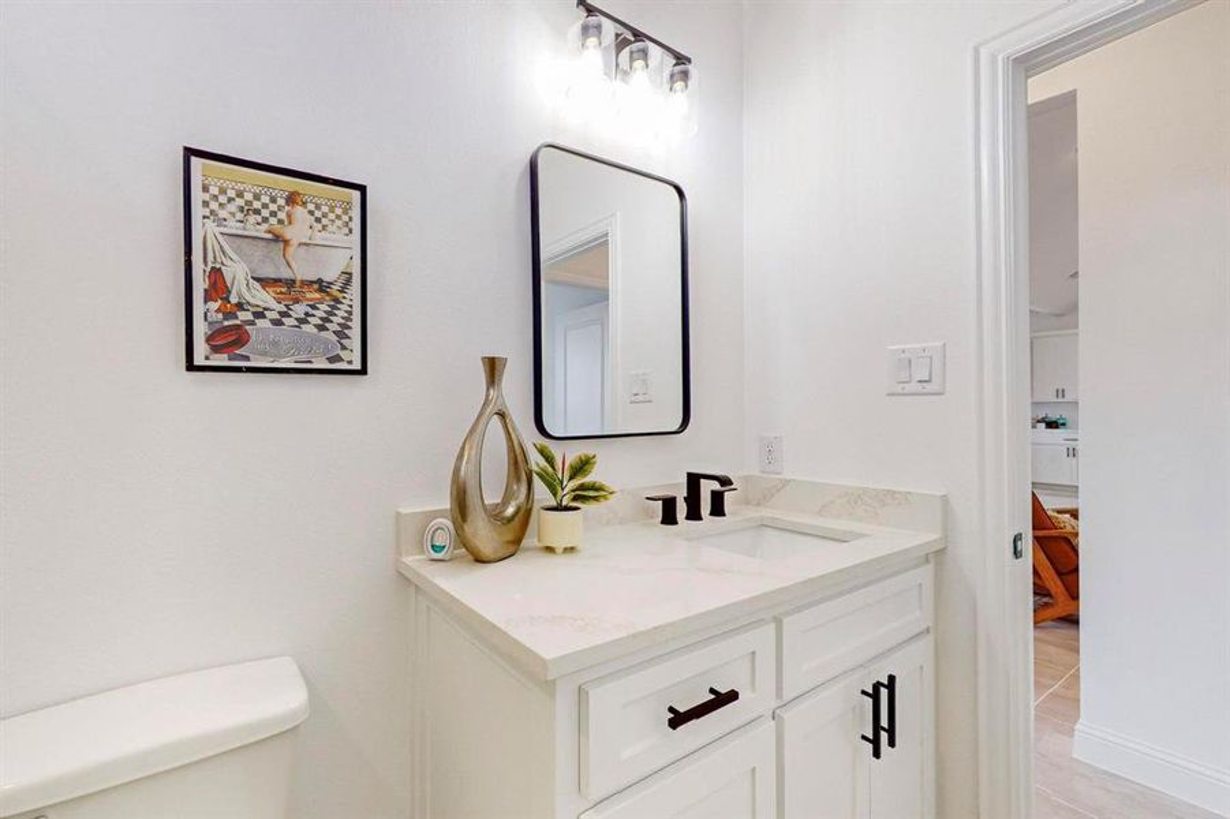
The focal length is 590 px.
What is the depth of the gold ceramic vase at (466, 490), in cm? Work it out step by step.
Opposite edges: (492, 355), (492, 563)
Real span ≈ 40.2 cm
Span in pixels = 563 - 355 = 208 px
Depth = focal length * real span / span in pixels = 590 * 40.2 / 208 = 114.0 cm
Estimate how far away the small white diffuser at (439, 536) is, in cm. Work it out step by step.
Opposite edges: (439, 517), (439, 560)
Real span ≈ 8.4 cm
Span in pixels = 560 - 517 = 43 px
Depth = focal length * real span / span in pixels = 590 * 8.4 / 43 = 115.3 cm
